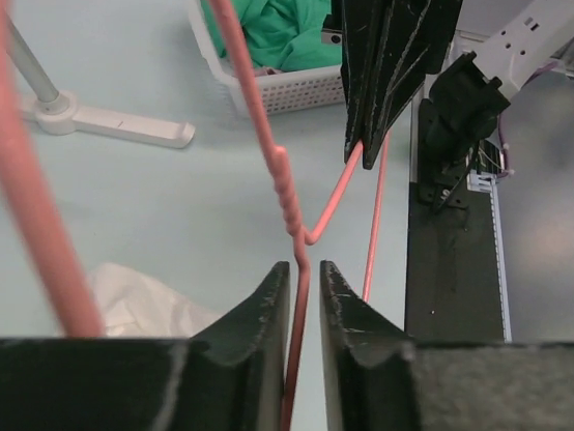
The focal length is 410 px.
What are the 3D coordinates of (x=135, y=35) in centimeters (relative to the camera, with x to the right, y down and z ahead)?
(-24.7, -29.4, 67.7)

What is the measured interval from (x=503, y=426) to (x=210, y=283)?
45.6cm

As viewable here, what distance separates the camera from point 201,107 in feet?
1.993

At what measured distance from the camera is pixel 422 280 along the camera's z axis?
48.7 cm

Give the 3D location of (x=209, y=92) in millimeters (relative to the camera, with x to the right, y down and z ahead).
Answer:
(-117, -186, 625)

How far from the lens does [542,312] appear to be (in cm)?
47.8

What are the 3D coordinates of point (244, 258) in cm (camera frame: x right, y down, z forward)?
(-5.1, 5.2, 48.8)

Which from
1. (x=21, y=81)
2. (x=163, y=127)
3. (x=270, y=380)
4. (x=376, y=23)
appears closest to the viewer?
(x=270, y=380)

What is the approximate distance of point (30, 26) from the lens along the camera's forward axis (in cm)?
66.7

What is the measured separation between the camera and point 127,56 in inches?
25.58

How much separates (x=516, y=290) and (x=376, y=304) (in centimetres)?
18.4

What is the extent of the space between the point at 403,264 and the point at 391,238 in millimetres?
38

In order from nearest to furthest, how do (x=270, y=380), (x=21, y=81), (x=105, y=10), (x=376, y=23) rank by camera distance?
(x=270, y=380), (x=376, y=23), (x=21, y=81), (x=105, y=10)

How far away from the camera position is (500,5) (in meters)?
0.727

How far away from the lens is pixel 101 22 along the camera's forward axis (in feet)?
2.250

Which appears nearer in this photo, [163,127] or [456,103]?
[456,103]

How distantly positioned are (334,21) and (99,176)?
0.393 m

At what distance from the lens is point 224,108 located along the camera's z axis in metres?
0.611

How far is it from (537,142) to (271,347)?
698mm

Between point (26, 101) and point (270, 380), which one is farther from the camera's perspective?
point (26, 101)

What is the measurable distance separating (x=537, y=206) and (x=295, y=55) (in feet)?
1.317

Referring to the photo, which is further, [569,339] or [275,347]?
[569,339]

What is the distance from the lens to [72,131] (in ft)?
1.851
